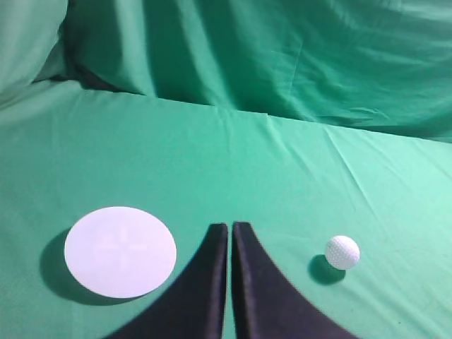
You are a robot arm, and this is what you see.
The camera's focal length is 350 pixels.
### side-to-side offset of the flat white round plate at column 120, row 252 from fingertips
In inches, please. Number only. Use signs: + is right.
-4.6

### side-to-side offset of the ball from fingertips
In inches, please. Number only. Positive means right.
5.2

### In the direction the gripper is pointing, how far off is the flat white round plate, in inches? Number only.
8.4

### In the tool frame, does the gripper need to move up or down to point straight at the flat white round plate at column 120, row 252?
down

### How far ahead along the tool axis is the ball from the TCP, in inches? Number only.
9.4

